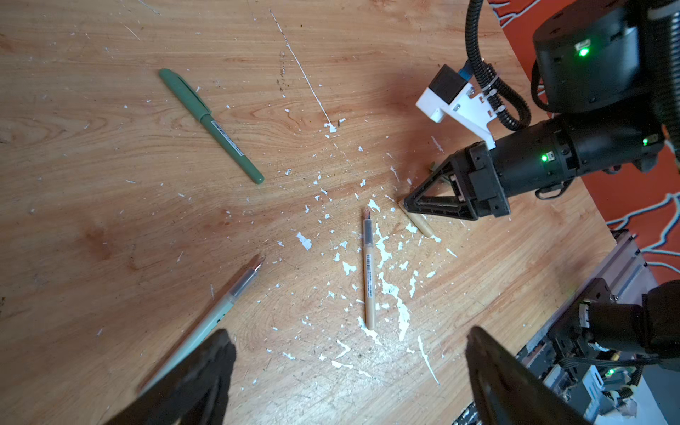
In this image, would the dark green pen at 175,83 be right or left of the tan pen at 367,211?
left
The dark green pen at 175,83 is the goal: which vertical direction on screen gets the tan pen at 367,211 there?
up
